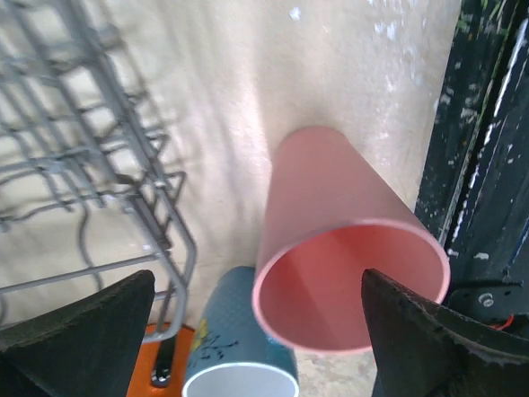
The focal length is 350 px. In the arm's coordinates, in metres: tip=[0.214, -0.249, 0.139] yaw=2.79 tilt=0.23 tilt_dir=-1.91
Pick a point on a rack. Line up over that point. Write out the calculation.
Rack: pixel (63, 152)
Going straight down, the gripper lands at: (257, 277)
Offset right in the image ≈ -0.140 m
Offset up in the image ≈ 0.005 m
Image right, in the arm's axes = (cos(yaw), sin(yaw)) = (cos(2.79), sin(2.79)) = (-0.939, 0.344)
Image up, in the arm's axes = (-sin(yaw), cos(yaw)) = (-0.344, -0.939)
Move = offset right × image right + offset up × image up = -0.140 × (-0.939, 0.344) + 0.005 × (-0.344, -0.939) = (0.130, -0.053) m
New position = tip + move = (0.214, -0.249) + (0.130, -0.053) = (0.344, -0.302) m
Length of the move = √(0.130² + (-0.053)²) = 0.140 m
Lined up to begin with (within 0.02 m)? 0.140 ≥ 0.02, so no
